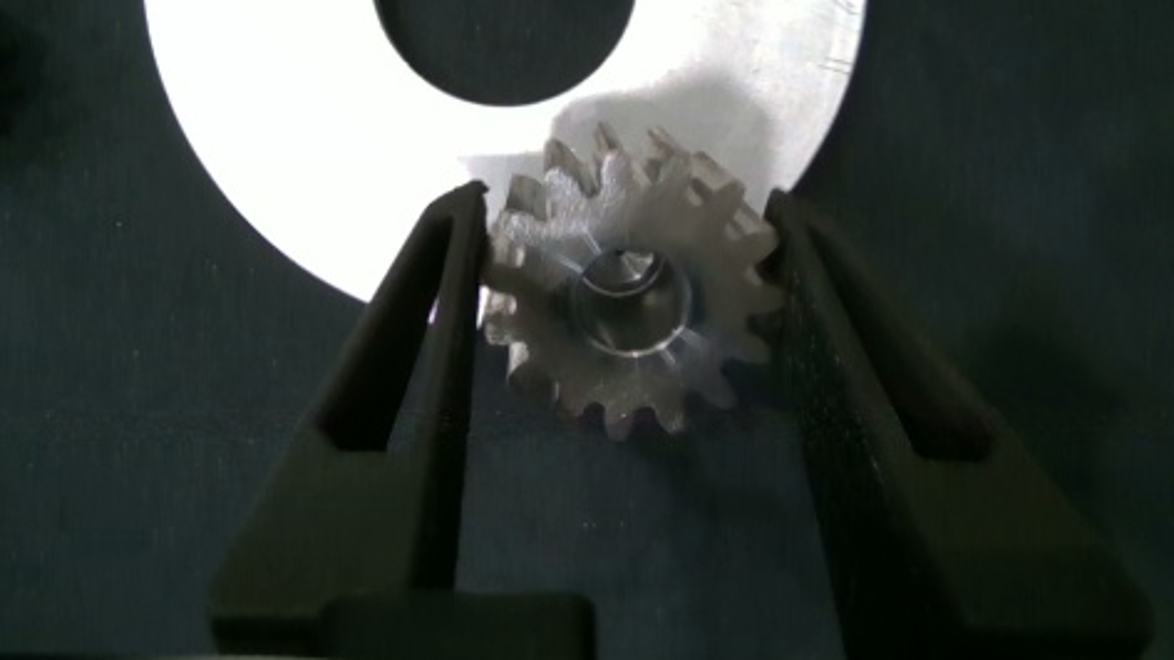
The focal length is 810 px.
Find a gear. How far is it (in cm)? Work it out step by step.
Location: (631, 241)
Endpoints: (501, 216), (767, 349)
Apparent span = √((767 - 501)² + (349 - 216)²) = 297 px
True span ≈ 4.1 cm
Distance = focal length · true span / apparent span = 810 · 4.1 / 297 = 11.2 cm
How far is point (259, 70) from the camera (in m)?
0.156
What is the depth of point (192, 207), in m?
0.163
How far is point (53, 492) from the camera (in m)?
0.168
